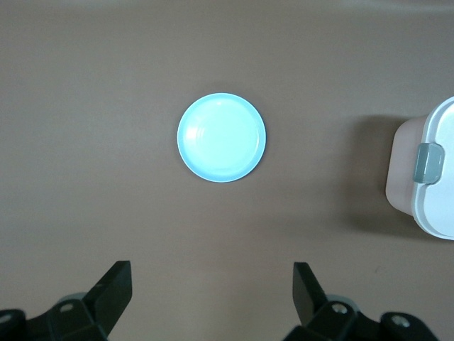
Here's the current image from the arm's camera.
Question: Would moving the gripper 100 centimeters in its pointing direction leave it still before the light blue plate at (x=221, y=136)?
[A] Yes
[B] No
Answer: [B]

